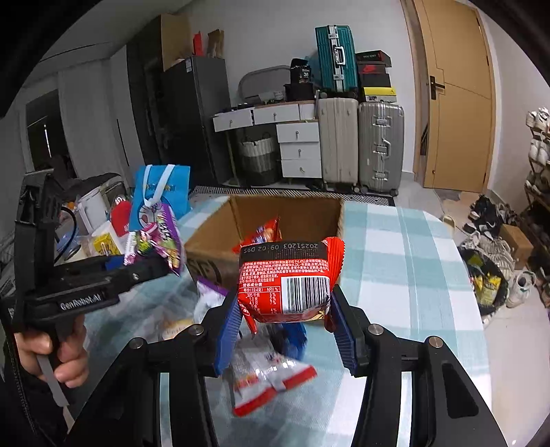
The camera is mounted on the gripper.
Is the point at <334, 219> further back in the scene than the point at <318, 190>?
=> Nope
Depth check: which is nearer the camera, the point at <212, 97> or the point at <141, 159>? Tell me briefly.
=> The closer one is the point at <212, 97>.
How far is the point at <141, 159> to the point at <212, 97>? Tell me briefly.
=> Best guess: 161 cm.
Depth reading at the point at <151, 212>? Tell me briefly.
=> About 64 cm from the camera.
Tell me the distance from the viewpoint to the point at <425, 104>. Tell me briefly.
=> Looks like 140 cm.
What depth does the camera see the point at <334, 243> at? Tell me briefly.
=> Around 12 cm.
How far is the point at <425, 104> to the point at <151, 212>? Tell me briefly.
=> The distance is about 234 cm.
